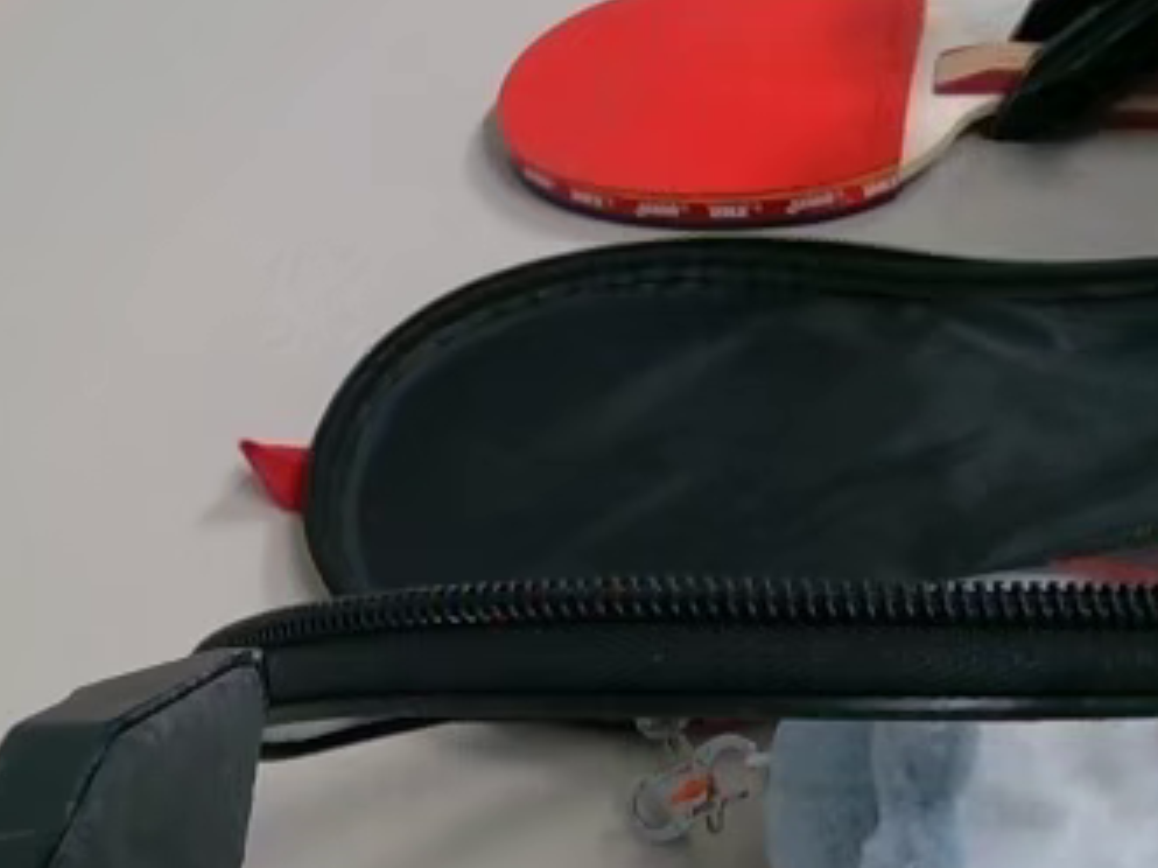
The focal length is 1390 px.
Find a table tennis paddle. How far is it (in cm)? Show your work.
Position in the image: (771, 127)
Edge pixels: (499, 117), (1015, 77)
Span in the image = sqrt((1015 - 499)^2 + (117 - 77)^2) = 518 px
Physical span: about 16.4 cm
Distance = focal length * physical span / span in the image = 1390 * 16.4 / 518 = 44.0 cm
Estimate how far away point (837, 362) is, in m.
0.353
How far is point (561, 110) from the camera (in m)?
0.454
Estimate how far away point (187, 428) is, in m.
0.362
